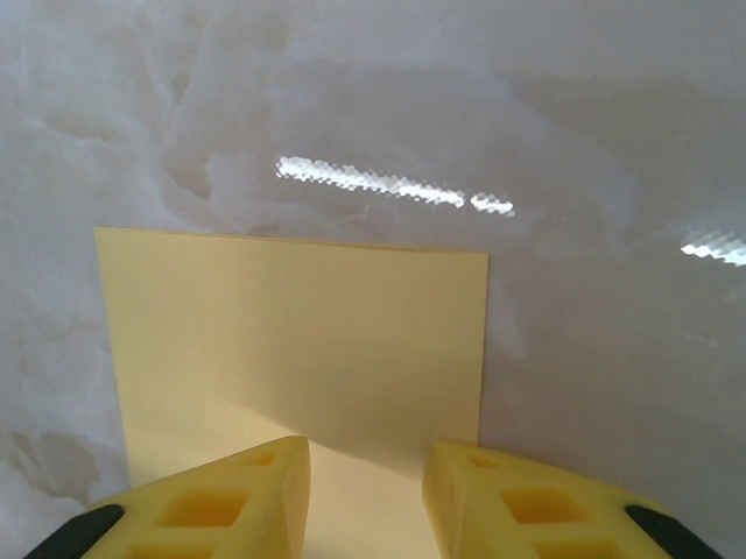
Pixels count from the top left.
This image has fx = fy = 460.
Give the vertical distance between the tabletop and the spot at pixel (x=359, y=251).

about 0.0 centimetres

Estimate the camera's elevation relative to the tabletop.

about 8.0 centimetres

